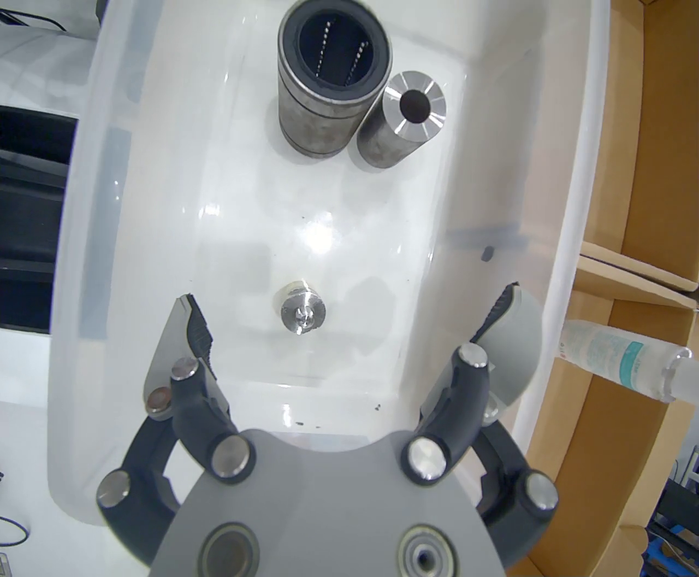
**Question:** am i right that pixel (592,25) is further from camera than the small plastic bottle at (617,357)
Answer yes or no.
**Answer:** no

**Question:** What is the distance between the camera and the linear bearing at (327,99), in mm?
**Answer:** Roughly 112 mm from the viewpoint.

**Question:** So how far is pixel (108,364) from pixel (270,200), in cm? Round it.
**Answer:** I'd say 15 cm.

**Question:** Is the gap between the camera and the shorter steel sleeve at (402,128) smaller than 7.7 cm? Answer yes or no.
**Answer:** no

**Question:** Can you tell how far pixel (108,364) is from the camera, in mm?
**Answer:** I'd estimate 163 mm.

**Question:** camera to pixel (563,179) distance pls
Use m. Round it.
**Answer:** The depth is 0.12 m.

